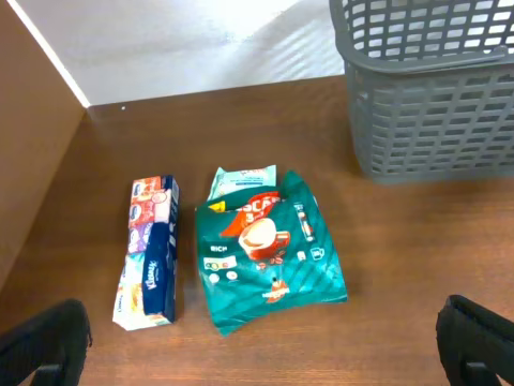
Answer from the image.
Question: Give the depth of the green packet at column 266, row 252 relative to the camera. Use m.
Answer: 0.502 metres

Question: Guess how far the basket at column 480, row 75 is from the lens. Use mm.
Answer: 396 millimetres

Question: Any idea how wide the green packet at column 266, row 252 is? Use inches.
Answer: 7.5 inches

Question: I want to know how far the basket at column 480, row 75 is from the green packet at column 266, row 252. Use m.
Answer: 0.348 metres

